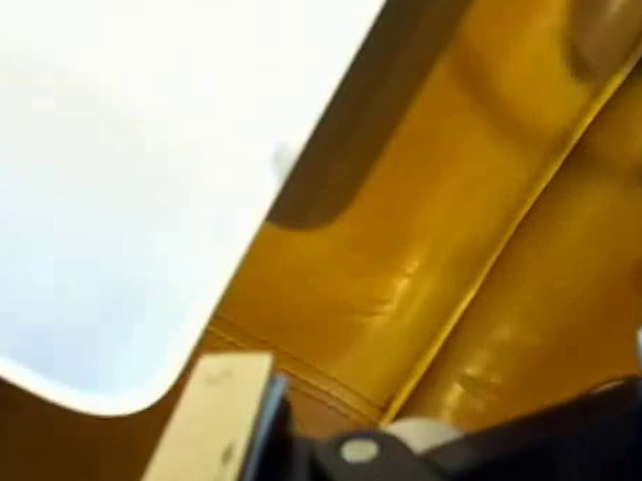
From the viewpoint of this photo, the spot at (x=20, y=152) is 363 mm away.
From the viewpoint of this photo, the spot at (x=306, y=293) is 441 mm away.
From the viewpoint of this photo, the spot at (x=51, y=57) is 411 mm away.
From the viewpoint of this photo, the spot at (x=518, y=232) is 418 mm away.
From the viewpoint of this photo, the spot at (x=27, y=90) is 391 mm away.
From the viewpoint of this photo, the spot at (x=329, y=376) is 445 mm away.
